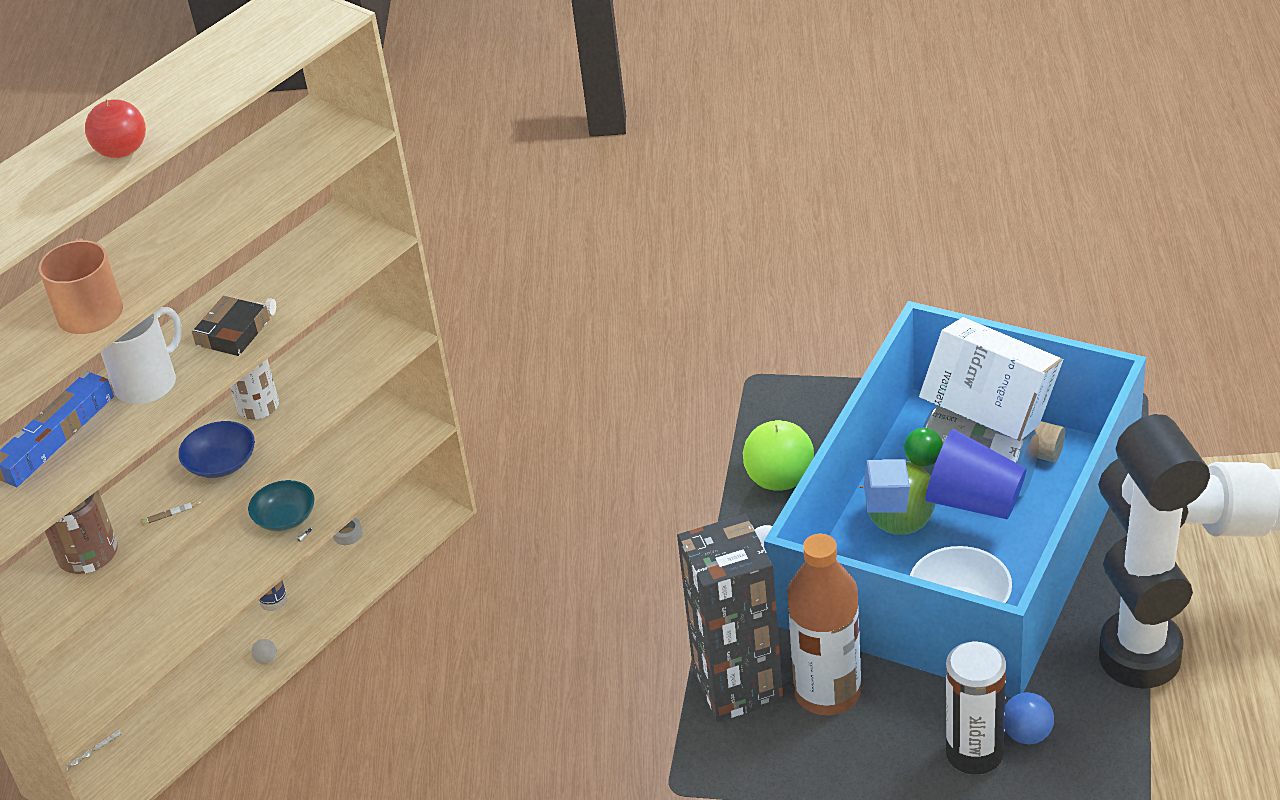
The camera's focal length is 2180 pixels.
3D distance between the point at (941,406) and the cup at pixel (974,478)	0.11m
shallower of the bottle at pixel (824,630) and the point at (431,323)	the bottle at pixel (824,630)
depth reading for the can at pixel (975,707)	1.95m
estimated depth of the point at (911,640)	2.09m
